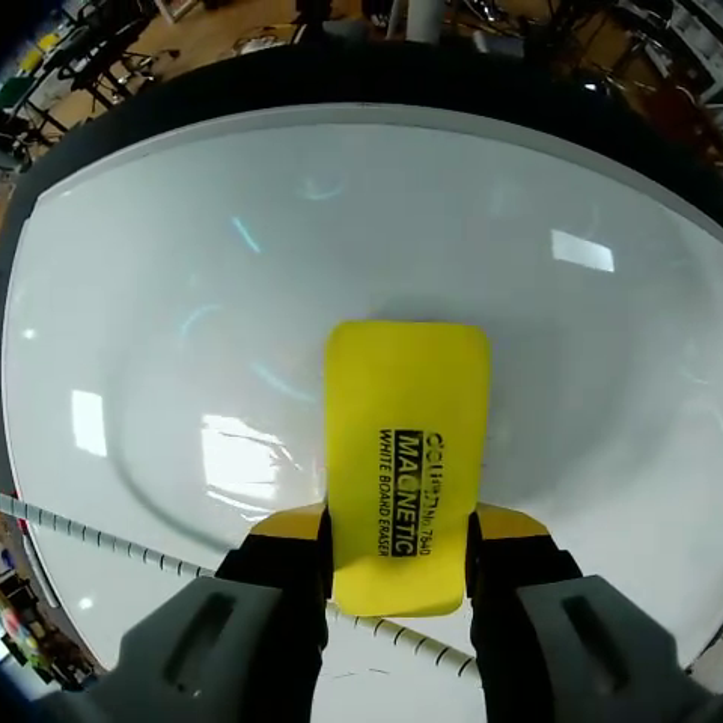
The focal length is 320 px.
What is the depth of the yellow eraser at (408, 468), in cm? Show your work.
Real size ≈ 4.4 cm
Endpoints: (327, 468), (479, 468)
Size in pixels = 479 - 327 = 152 px
Depth = focal length * real size / size in pixels = 320 * 4.4 / 152 = 9.3 cm
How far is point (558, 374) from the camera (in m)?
0.120
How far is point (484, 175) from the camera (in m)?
0.117
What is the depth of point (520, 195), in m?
0.117
